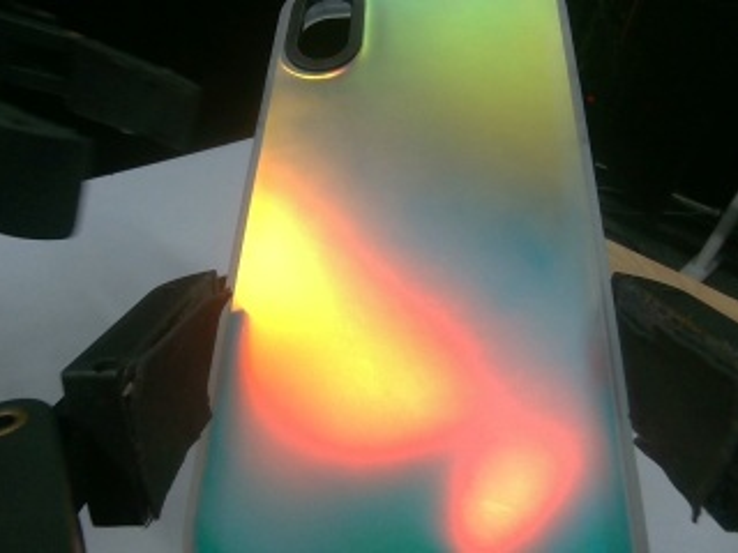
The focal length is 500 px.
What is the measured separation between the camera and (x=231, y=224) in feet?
1.38

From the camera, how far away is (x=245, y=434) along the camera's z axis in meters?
0.08

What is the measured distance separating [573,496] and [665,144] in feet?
5.92

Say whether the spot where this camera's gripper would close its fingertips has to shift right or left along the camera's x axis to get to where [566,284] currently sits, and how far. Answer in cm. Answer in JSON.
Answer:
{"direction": "right", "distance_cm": 2.6}

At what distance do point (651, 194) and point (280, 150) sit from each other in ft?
5.96

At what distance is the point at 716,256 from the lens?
1554 millimetres

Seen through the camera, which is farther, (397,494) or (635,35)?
(635,35)

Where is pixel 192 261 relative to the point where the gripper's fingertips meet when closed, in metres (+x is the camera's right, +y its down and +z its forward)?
(-0.141, -0.020, 0.264)

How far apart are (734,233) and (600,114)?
643 mm

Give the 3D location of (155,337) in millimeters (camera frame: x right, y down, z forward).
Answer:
(-30, 9, 70)

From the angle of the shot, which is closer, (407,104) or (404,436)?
(404,436)

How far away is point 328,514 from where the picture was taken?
0.242ft

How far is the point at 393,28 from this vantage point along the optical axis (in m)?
0.11

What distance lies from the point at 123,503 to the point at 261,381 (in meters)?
0.03

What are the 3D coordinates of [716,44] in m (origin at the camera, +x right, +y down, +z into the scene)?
(0.948, -0.634, 1.380)

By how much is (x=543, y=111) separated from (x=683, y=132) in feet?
5.62

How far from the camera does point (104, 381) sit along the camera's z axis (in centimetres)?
6.1

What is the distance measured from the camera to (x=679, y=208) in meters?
1.89

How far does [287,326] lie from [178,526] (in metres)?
0.19

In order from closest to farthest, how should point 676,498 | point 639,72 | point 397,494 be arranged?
point 397,494, point 676,498, point 639,72

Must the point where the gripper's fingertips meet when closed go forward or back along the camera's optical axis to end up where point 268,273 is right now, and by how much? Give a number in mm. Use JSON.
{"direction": "back", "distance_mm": 26}

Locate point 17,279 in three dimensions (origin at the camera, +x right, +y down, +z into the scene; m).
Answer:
(-0.244, 0.002, 0.338)

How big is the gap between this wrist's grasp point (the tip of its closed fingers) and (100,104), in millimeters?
131

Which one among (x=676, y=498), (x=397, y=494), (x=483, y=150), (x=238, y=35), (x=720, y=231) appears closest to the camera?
(x=397, y=494)

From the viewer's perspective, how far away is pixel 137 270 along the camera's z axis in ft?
1.19

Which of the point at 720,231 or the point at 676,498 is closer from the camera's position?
the point at 676,498

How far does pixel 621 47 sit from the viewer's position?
5.929 feet
